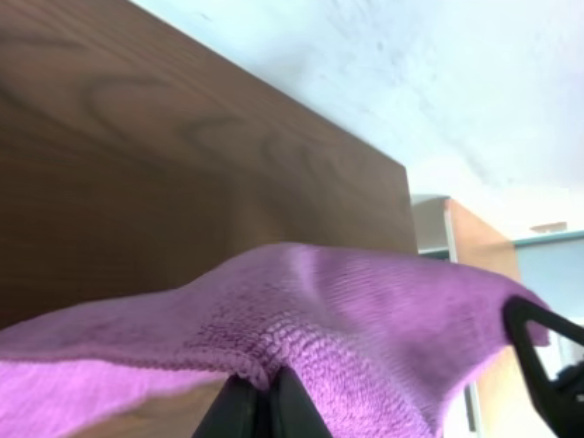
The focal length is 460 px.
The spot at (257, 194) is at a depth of 524mm.
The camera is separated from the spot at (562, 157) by 1094mm.
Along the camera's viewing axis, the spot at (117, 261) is 339mm out.
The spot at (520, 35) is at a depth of 598mm.
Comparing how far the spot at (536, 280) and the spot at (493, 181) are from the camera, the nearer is the spot at (493, 181).
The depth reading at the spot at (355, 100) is 696mm.
